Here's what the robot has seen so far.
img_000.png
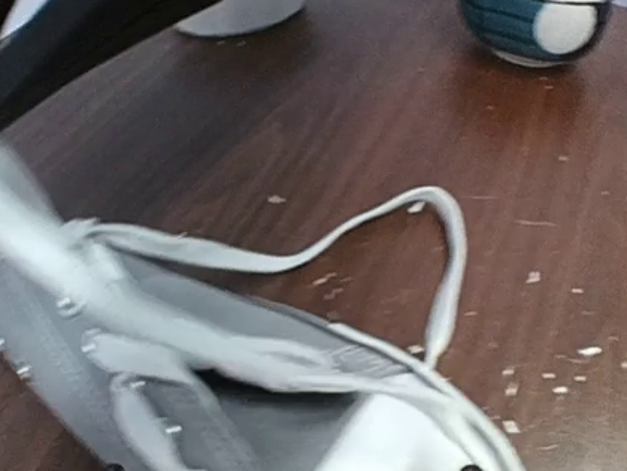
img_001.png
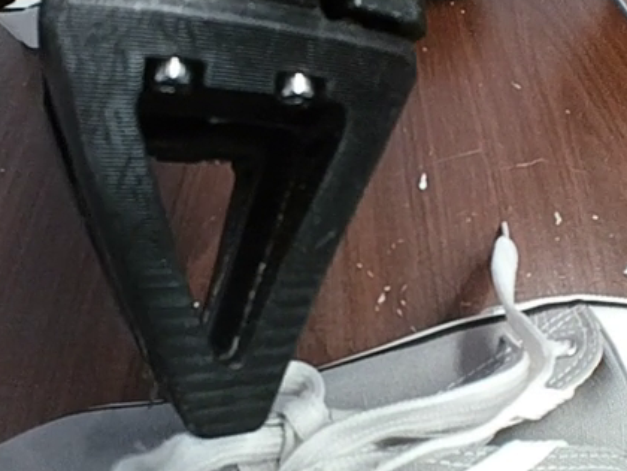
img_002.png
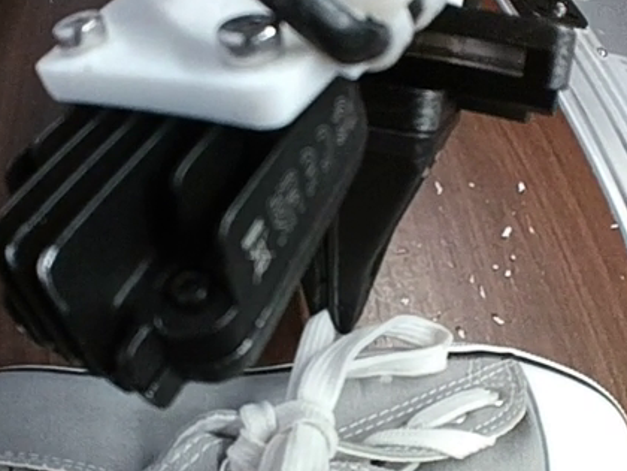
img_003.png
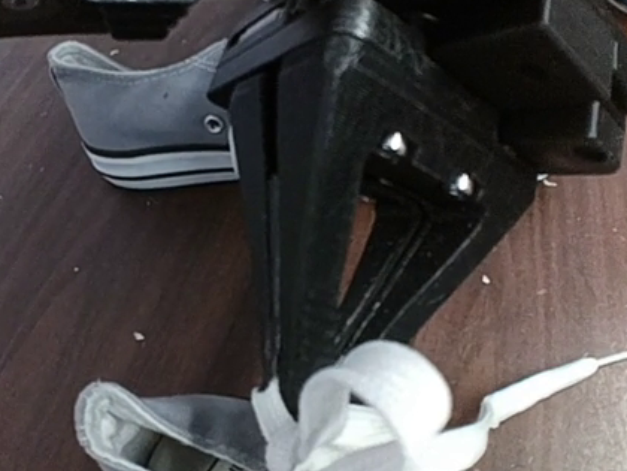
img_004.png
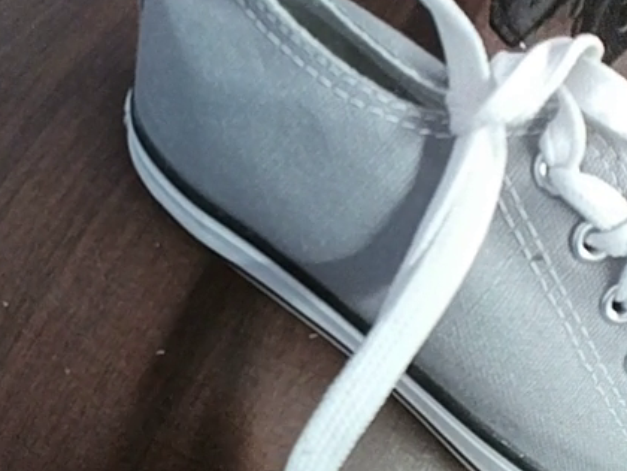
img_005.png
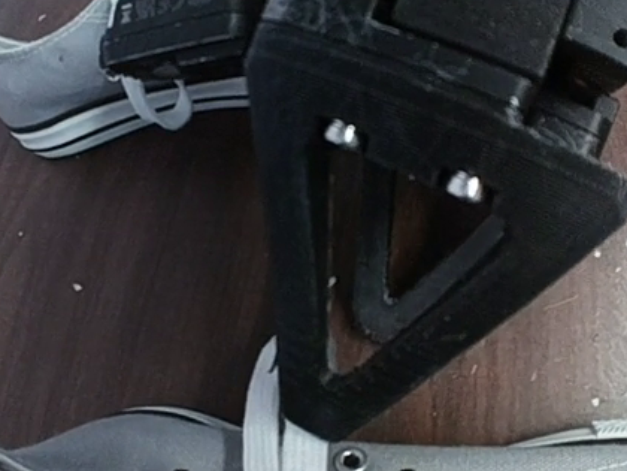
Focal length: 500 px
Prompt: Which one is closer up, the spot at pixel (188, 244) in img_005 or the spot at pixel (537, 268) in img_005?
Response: It looks like the spot at pixel (537, 268) in img_005 is nearer.

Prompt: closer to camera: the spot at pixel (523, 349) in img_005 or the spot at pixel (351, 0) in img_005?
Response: The spot at pixel (351, 0) in img_005 is nearer.

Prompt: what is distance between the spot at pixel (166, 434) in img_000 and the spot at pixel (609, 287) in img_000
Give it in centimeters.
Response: Just about 18.6 centimetres.

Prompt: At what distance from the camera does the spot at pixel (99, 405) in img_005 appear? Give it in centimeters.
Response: Approximately 18.3 centimetres.

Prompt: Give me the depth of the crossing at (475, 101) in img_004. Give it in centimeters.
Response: Estimated at 8.3 centimetres.

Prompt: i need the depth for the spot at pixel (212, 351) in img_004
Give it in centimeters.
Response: About 12.4 centimetres from the camera.

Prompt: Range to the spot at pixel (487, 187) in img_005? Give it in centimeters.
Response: 7.5 centimetres, roughly.

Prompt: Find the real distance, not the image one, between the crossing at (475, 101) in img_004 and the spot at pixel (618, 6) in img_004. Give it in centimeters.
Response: Around 6.9 centimetres, point to point.

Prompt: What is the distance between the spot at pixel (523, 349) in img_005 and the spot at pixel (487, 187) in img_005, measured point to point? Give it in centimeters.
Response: I get 10.9 centimetres.

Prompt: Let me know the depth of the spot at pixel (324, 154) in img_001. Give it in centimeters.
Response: 8.7 centimetres from the camera.

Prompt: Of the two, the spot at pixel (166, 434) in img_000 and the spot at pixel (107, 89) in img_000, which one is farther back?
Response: I'd go with the spot at pixel (107, 89) in img_000.

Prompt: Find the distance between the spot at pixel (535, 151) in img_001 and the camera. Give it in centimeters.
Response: 23.2 centimetres.

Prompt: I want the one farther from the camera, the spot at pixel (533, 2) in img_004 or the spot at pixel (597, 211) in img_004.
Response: My answer is the spot at pixel (533, 2) in img_004.

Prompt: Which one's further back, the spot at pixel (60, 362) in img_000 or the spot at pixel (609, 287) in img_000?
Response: Looks like the spot at pixel (609, 287) in img_000.

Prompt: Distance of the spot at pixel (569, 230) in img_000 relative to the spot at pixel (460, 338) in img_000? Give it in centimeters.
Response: Estimated: 8.3 centimetres.

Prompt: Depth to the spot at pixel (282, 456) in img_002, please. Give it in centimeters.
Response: Roughly 10.0 centimetres.

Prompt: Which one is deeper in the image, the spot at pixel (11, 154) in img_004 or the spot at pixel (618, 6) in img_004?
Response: That's the spot at pixel (11, 154) in img_004.

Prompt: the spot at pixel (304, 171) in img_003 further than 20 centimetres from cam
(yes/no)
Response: no

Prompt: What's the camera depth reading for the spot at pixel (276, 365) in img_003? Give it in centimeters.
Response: Close to 10.5 centimetres.

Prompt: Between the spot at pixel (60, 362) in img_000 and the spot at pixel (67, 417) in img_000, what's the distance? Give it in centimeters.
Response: Approximately 1.7 centimetres.

